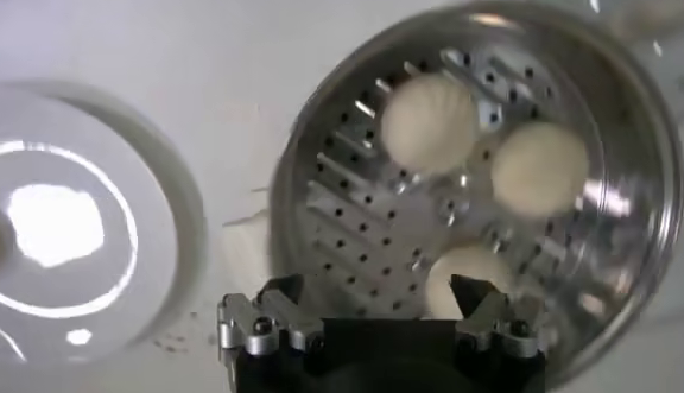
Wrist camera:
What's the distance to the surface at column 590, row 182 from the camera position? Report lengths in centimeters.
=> 33.4 centimeters
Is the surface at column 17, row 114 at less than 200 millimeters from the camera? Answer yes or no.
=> no
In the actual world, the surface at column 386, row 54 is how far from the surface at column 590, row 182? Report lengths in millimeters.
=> 214 millimeters
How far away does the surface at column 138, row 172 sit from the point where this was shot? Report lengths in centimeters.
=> 44.2 centimeters
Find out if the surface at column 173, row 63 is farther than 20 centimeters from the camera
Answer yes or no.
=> yes
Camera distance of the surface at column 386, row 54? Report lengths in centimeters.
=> 29.4 centimeters
